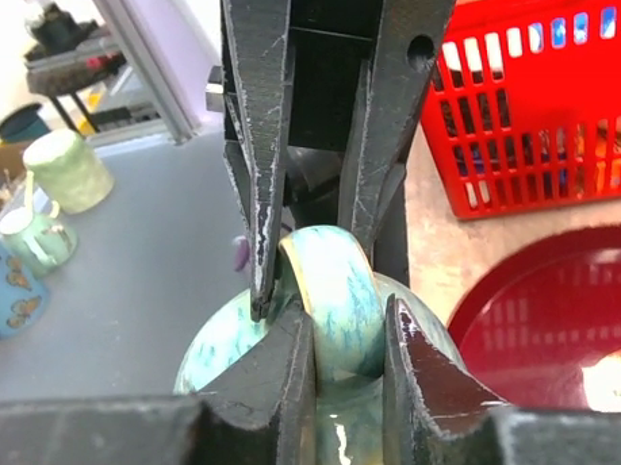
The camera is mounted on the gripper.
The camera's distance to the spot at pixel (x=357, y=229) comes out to 5.9 in.
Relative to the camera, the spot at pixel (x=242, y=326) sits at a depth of 6.4 in.
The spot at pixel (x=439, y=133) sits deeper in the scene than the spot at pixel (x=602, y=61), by 2.8 in.
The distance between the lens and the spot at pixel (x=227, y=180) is 28.8 in.
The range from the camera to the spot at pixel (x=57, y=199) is 30.7 in.
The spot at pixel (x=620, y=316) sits 16.0 in from the camera.
